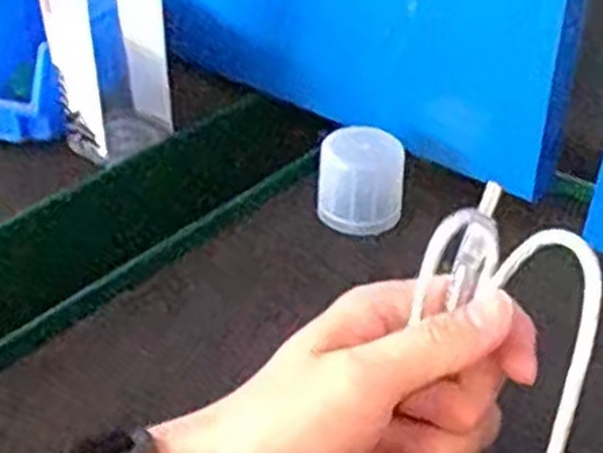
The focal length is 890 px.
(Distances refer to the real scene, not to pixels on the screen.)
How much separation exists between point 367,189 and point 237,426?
0.25 meters

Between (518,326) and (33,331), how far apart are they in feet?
0.81

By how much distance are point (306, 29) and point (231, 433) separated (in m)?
0.37

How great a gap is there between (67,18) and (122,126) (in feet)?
0.27

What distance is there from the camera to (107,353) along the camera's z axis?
46.9cm

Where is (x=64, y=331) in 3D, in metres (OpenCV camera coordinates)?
(-0.117, 0.053, 0.454)

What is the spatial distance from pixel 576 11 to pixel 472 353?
25.7cm

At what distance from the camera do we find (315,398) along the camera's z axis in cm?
28.6

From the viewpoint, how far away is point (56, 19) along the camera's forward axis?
1.815ft

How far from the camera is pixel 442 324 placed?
0.29 meters

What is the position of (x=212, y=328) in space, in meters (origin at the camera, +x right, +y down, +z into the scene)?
(-0.050, 0.058, 0.506)

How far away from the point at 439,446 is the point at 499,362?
0.122 feet

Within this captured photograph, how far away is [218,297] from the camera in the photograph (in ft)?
1.67

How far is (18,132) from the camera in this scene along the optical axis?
61.6 cm

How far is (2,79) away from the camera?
25.83 inches

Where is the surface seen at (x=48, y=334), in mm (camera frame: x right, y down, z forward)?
(-124, 53, 450)

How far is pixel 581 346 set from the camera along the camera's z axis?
0.26 meters

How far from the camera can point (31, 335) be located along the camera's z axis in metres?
0.45
